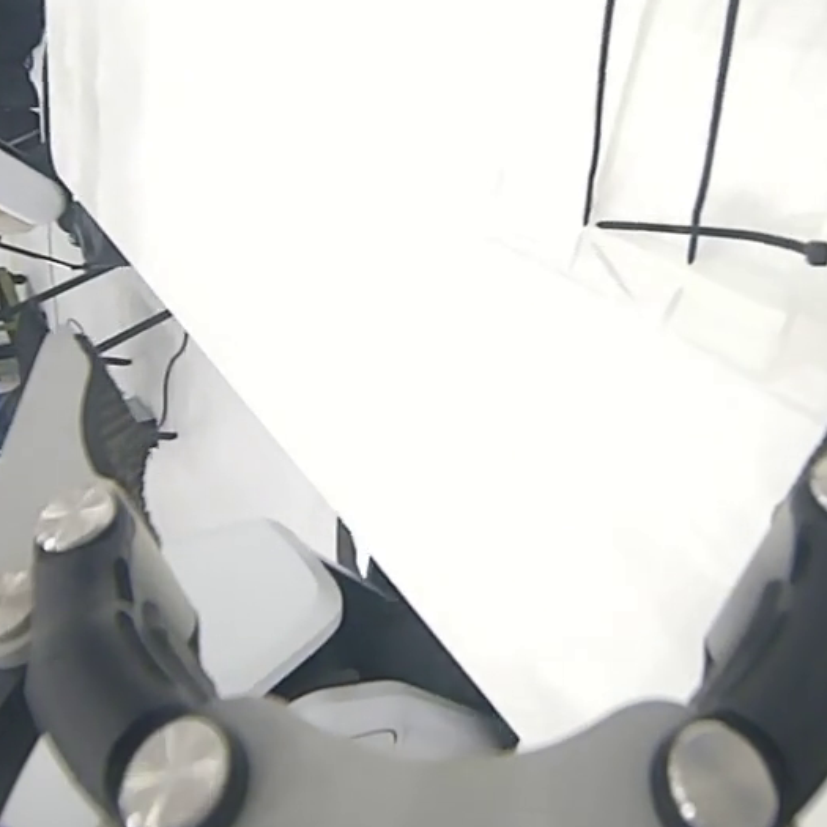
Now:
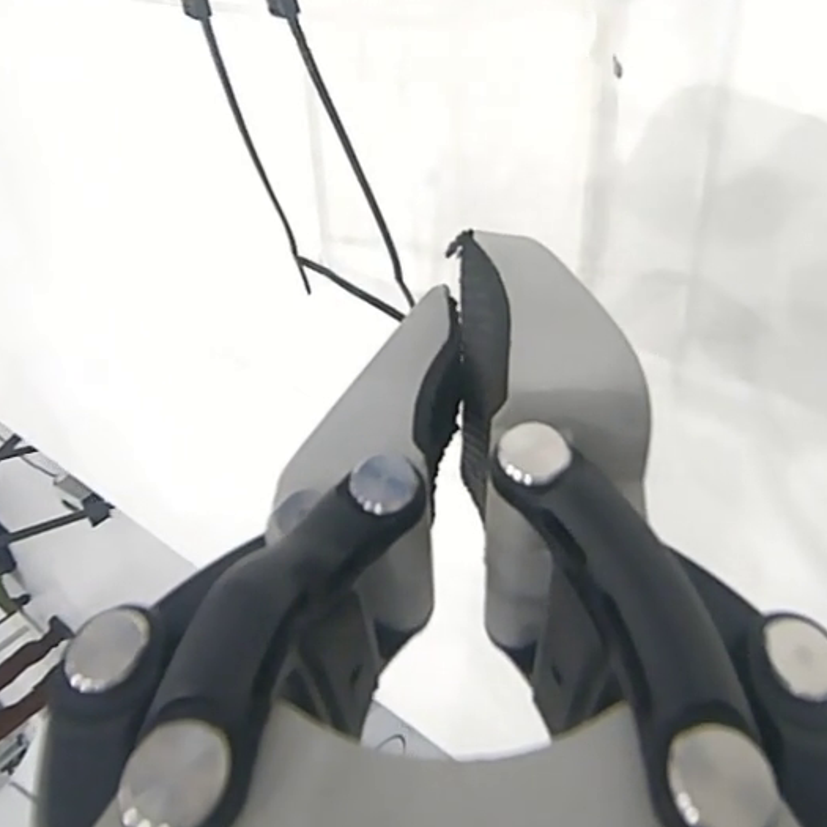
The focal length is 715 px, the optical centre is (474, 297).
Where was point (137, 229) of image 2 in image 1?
[393, 130]
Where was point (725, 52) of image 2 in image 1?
out of view
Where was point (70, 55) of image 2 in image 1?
out of view
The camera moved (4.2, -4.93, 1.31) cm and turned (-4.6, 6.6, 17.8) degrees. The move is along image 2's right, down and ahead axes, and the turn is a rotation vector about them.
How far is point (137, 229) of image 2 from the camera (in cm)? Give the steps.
Same point in image 1: (393, 130)
Lens distortion: small
With the camera's turn undone = (393, 130) rotated by (4.6, -6.6, -17.8) degrees = (248, 112)
Shift in y = 112 - 229 = -117 px
Pixels from centre = 112 - 297 = -185 px
Depth = (focal length × move down - pixels from centre × move ahead) / shift = (715 × (-4.93) - (-185) × 1.31) / (-117) = (-3524.95 - (-242.35)) / (-117) = -3282.6 / (-117) = 28.1 cm
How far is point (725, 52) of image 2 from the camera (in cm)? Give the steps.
Same point in image 1: out of view, so can't triangulate
Depth ≈ 12.5 cm
